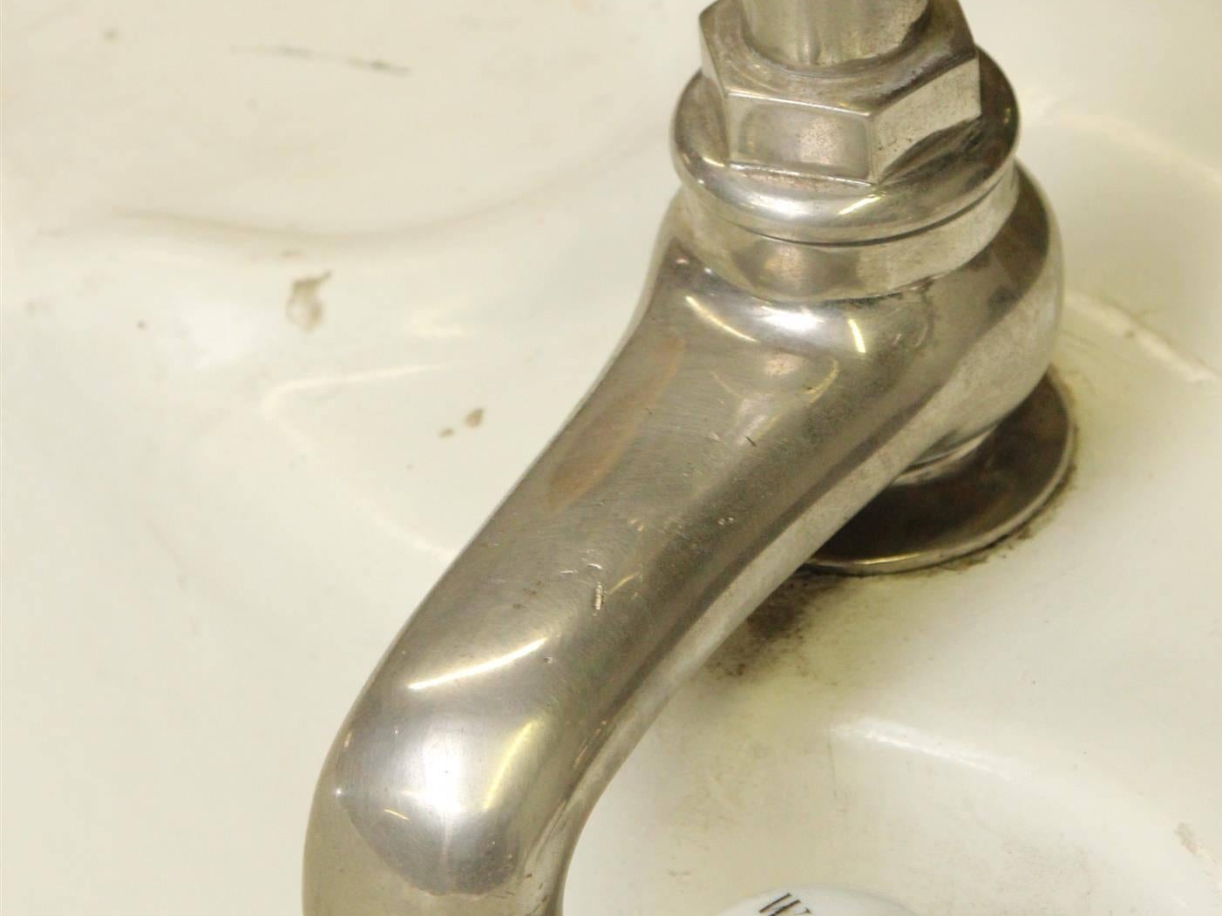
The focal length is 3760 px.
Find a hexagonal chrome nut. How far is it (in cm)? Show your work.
Position in the image: (842, 96)
Edge pixels: (723, 107), (977, 83)
Apparent size = sqrt((977 - 723)^2 + (107 - 83)^2) = 255 px
True size: about 3.3 cm
Depth = focal length * true size / apparent size = 3760 * 3.3 / 255 = 48.7 cm
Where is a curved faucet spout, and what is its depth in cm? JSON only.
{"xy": [637, 586], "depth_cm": 46.5}
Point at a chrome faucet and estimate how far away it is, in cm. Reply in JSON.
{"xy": [772, 231], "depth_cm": 48.2}
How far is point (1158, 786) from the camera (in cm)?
47.8
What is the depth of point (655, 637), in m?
0.47
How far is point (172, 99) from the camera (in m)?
0.60
